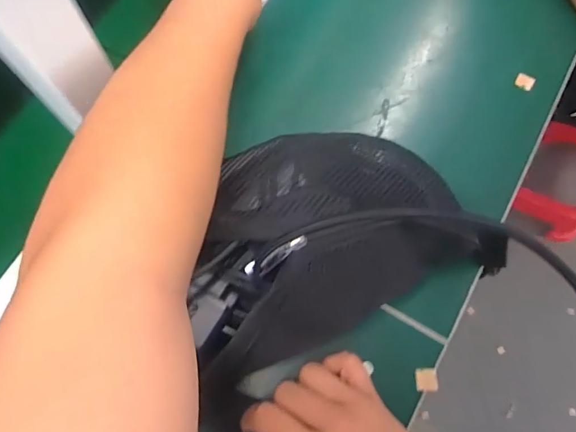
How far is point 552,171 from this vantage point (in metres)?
1.25

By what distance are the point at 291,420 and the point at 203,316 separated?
89 mm

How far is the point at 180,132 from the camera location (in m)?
0.23

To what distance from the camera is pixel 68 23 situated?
0.24m

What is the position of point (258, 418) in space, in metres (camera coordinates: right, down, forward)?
(-0.020, 0.133, 0.296)

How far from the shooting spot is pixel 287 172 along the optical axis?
34.0cm

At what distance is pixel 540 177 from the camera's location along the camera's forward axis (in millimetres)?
1278

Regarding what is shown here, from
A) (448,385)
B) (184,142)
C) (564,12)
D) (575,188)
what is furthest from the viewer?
(575,188)

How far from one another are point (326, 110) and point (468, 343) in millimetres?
786

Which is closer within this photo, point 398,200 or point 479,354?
point 398,200

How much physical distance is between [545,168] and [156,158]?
130.7cm

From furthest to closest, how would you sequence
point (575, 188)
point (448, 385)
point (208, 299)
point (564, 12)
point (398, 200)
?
point (575, 188), point (448, 385), point (564, 12), point (398, 200), point (208, 299)

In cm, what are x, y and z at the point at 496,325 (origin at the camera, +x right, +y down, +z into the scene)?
(50.9, 26.8, 112.3)

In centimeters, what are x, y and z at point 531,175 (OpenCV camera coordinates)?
(68.9, -11.5, 129.2)

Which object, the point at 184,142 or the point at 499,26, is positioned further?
the point at 499,26

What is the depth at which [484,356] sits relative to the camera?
1104 mm

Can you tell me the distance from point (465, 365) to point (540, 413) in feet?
0.62

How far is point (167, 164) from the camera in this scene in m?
0.21

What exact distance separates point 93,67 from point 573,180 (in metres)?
1.29

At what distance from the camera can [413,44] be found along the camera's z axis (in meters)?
0.54

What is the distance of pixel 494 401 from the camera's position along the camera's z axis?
1062mm

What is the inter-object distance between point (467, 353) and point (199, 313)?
0.98 m

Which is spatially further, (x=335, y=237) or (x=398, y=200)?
(x=398, y=200)
